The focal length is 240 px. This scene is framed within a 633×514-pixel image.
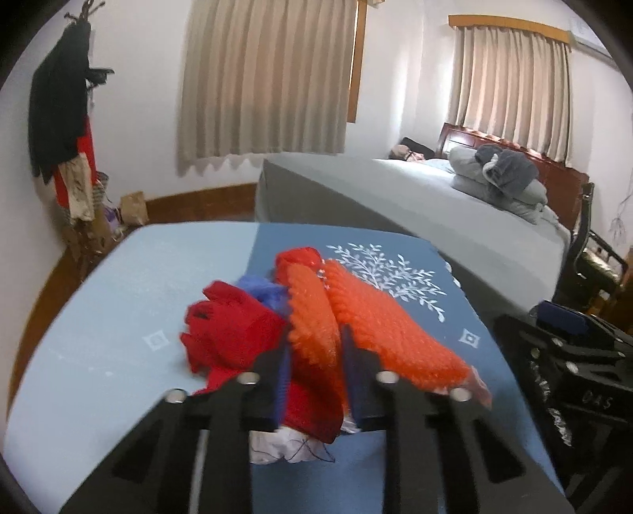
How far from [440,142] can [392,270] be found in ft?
8.926

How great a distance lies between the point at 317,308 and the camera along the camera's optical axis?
0.437 ft

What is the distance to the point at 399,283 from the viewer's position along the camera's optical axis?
0.322 m

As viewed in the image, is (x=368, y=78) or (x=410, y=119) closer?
(x=368, y=78)

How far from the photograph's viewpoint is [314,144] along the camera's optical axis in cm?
204.5

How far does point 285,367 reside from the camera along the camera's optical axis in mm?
91

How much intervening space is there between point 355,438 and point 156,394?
0.167 meters

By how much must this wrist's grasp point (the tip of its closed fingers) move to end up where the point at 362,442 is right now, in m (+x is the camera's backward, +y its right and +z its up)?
(-0.014, 0.034, -0.095)

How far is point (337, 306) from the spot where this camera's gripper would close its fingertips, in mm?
24

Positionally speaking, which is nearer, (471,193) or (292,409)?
(292,409)

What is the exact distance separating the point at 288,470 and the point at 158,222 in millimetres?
2103

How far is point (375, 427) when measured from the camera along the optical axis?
6.5 centimetres

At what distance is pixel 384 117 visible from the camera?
91.40 inches

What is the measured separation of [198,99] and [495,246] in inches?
79.64

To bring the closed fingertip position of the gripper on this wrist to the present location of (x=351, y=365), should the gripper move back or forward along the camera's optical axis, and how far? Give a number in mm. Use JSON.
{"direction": "back", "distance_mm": 40}

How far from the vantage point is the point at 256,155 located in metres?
1.892

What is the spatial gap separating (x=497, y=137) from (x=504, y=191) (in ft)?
4.230

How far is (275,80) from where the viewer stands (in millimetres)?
1527

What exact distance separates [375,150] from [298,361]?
9.419 ft

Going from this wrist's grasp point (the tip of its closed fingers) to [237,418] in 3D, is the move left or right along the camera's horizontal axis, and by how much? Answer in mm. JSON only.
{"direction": "left", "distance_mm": 23}

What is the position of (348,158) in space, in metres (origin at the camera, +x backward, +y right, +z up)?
(-1.611, 0.231, 0.801)

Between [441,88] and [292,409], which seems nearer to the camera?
[292,409]

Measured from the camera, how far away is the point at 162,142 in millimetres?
1408

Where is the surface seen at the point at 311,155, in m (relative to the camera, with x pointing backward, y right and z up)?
(-1.532, -0.035, 0.782)

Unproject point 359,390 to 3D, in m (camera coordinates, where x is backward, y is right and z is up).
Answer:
(-0.076, 0.015, -0.042)

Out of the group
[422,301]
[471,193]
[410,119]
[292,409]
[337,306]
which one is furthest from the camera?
[410,119]

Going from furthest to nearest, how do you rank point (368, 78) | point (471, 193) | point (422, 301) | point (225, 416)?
1. point (368, 78)
2. point (471, 193)
3. point (422, 301)
4. point (225, 416)
